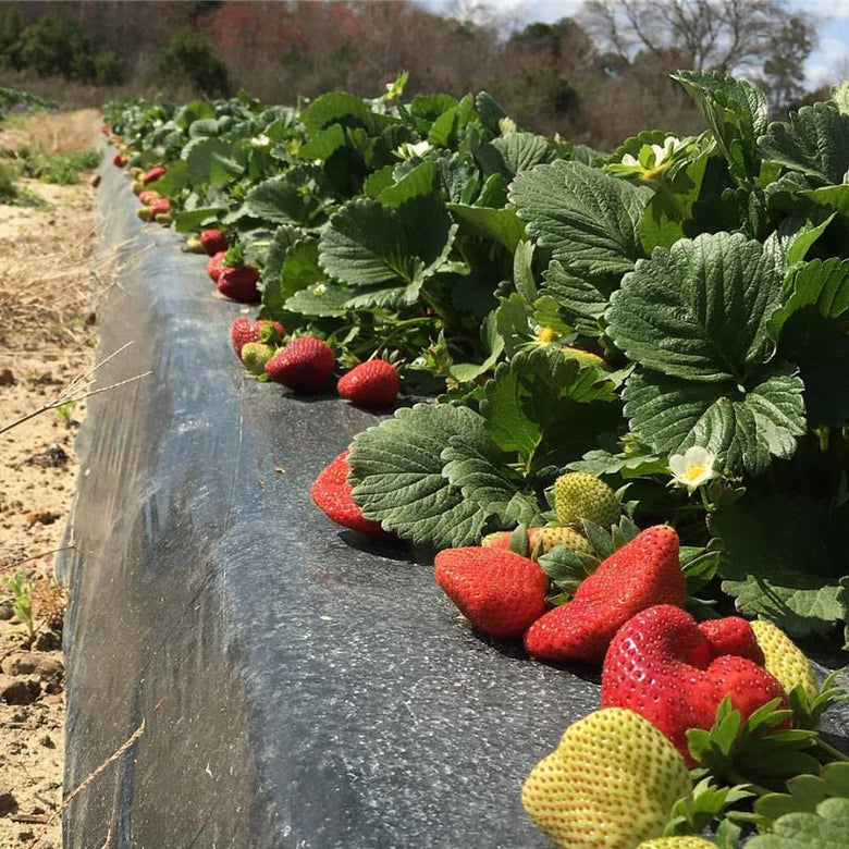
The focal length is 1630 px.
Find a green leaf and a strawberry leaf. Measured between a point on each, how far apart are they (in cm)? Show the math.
Green leaf: at (718, 415), depth ≈ 62.5 cm
Strawberry leaf: at (581, 230), depth ≈ 72.8 cm
Gap in the image plane ≈ 9.4 cm
Depth gap = 72.8 - 62.5 = 10.3 cm
Distance = sqrt(gap in the image plane^2 + depth gap^2) = sqrt(9.4^2 + 10.3^2) = 13.9 cm
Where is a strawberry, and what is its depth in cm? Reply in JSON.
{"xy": [678, 674], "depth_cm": 52.5}
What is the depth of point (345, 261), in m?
0.937
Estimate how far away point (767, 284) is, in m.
0.637
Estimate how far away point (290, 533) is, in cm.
72.9
